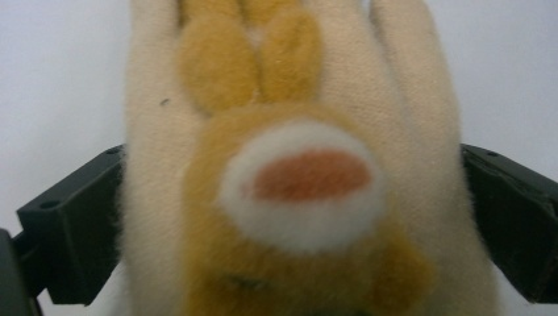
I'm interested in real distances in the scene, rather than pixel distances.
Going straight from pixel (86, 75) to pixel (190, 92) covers 6.8 cm.
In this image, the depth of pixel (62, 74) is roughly 11.2 cm.
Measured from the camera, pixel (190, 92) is 7.3 cm away.
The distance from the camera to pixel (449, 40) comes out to 11.3 cm.
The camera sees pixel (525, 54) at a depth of 11.2 cm.
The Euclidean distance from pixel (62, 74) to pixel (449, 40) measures 15.5 cm.
